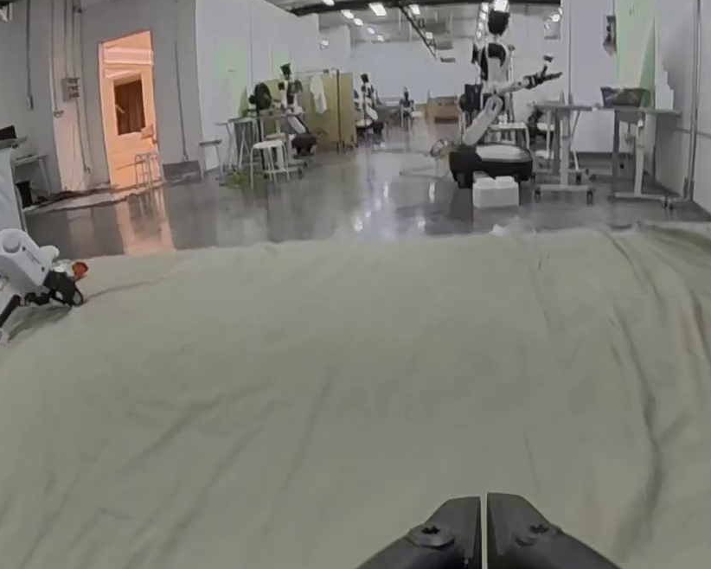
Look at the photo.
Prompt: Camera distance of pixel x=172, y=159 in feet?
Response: 22.0 ft

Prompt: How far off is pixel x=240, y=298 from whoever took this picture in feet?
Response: 2.6 ft

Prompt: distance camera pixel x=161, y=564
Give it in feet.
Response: 1.0 ft

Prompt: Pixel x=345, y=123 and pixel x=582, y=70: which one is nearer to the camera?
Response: Pixel x=582, y=70

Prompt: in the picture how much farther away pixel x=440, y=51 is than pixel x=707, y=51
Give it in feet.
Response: 13.5 ft

